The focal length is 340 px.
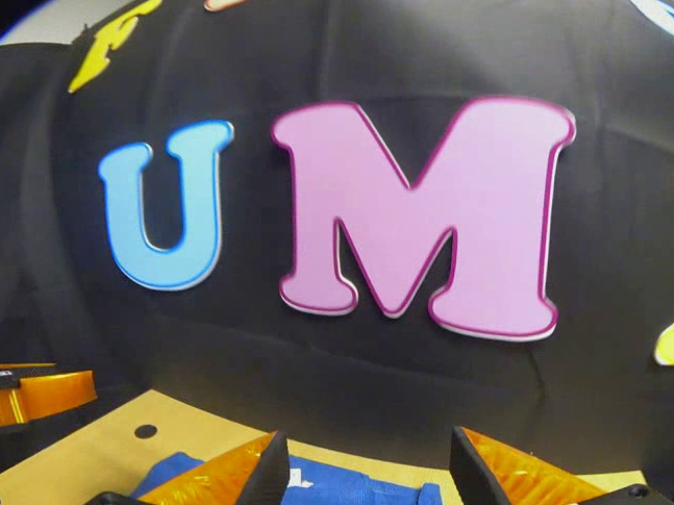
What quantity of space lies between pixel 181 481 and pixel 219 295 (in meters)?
0.45

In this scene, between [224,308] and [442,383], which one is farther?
[224,308]

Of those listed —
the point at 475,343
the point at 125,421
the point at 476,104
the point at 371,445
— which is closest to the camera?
the point at 476,104

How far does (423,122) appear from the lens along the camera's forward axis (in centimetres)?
36.0

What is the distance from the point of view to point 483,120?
328mm

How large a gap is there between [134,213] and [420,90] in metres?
0.51

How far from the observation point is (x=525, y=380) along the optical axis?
35.5 centimetres

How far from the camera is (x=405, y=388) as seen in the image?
1.392ft

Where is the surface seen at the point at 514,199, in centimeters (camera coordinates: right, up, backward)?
(19.2, 7.4, -32.9)

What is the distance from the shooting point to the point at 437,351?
1.297 ft

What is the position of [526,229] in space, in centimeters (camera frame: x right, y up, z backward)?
(20.8, 3.6, -32.8)

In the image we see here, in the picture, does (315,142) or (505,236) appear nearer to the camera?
(505,236)

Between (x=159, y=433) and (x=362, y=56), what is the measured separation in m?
0.83

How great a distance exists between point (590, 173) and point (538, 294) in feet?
0.58

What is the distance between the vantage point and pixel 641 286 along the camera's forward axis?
0.28 meters

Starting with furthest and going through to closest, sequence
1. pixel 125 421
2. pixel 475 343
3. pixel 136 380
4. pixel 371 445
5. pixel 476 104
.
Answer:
1. pixel 136 380
2. pixel 125 421
3. pixel 371 445
4. pixel 475 343
5. pixel 476 104

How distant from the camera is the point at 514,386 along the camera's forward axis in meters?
0.36

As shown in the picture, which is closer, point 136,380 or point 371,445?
point 371,445

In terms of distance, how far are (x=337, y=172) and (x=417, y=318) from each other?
227 millimetres

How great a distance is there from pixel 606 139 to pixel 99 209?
2.803ft

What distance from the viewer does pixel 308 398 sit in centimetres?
49.4

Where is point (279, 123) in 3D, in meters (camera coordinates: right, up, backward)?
(-0.079, 0.201, -0.421)

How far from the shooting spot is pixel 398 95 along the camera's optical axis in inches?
14.39
